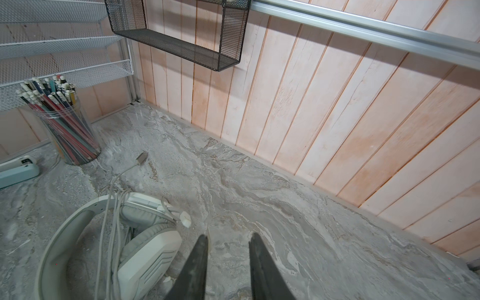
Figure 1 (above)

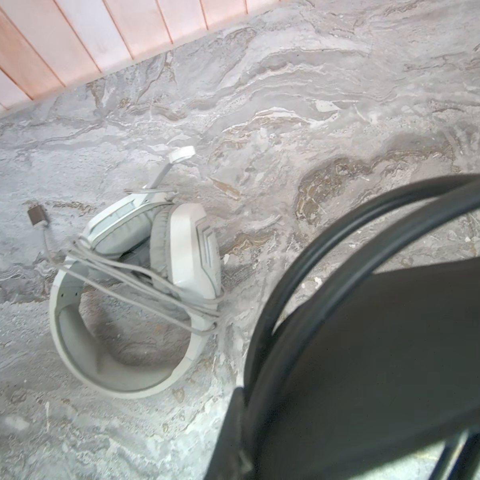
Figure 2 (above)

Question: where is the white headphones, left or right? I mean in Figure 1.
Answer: left

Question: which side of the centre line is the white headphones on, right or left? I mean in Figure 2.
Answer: left

